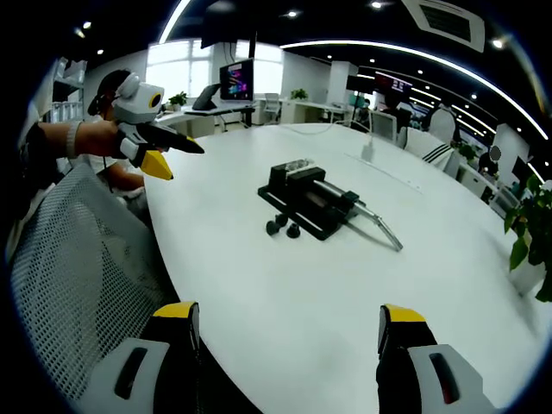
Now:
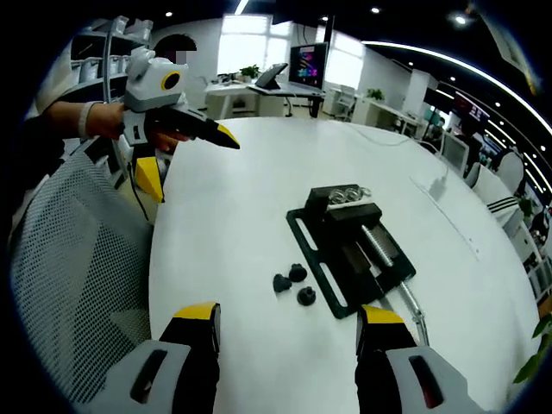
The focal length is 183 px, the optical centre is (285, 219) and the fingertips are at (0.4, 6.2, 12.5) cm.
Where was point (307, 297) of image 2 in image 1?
[295, 231]
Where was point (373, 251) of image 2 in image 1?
[328, 192]
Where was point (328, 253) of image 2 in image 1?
[296, 203]
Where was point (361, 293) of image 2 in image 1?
[330, 220]
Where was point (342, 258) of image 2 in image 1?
[308, 201]
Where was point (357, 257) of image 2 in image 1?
[318, 198]
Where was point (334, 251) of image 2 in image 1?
[300, 200]
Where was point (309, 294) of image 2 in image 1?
[295, 228]
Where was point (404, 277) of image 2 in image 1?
[354, 199]
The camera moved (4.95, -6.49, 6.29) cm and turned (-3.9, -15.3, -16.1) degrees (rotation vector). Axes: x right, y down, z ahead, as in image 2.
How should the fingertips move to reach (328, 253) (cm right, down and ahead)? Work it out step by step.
Match in image 1: (296, 203)
Lens distortion: small
With the camera's turn undone = (296, 203) rotated by (3.9, 15.3, 16.1) degrees = (353, 200)
Disparity in y = 200 - 253 = -53 px
Pixels from centre = 200 - 219 = -19 px
Depth = (focal length * move down - pixels from centre * move ahead) / disparity = (183 * (-6.49) - (-19) * 6.29) / (-53) = (-1187.67 - (-119.51)) / (-53) = -1068.16 / (-53) = 20.2 cm
Right of the camera = (x - centre x) * depth / focal length = (328 - 285) * 20.2 / 183 = 4.7 cm
Down from the camera = (y - centre y) * depth / focal length = (253 - 219) * 20.2 / 183 = 3.8 cm
Offset = (right, down, depth) - fingertips = (4.7, 3.8, 20.2) - (0.4, 6.2, 12.5) = (4.3, -2.4, 7.7) cm
Would the fingertips close on that exact spot? no
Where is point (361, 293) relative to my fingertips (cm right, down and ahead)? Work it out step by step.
Match in image 1: (330, 220)
Lens distortion: too large to triangulate
Depth by eye ≈ 15.8 cm
Right of the camera ≈ 7.4 cm
Down from the camera ≈ 7.3 cm
Offset = (right, down, depth) - fingertips = (7.4, 7.3, 15.8) - (0.4, 6.2, 12.5) = (7.0, 1.1, 3.3) cm
Would the fingertips close on that exact spot? no
